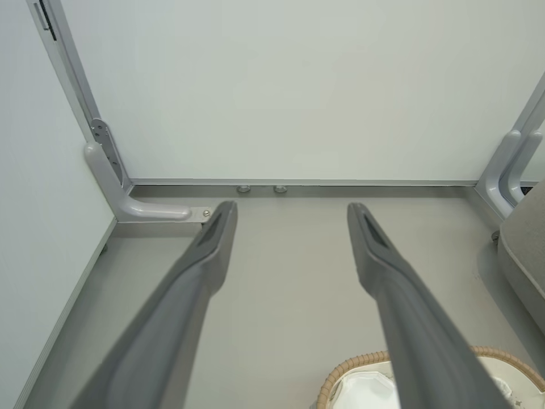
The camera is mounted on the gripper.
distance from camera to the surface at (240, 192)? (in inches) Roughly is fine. ~30 inches
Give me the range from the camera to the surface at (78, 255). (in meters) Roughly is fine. ~0.46 meters
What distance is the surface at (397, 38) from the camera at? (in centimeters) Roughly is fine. ~48 centimeters
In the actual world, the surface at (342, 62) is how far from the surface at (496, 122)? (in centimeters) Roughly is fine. ~40 centimeters
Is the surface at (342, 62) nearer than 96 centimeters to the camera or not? Yes
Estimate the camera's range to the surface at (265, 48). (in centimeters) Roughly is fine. ~48 centimeters
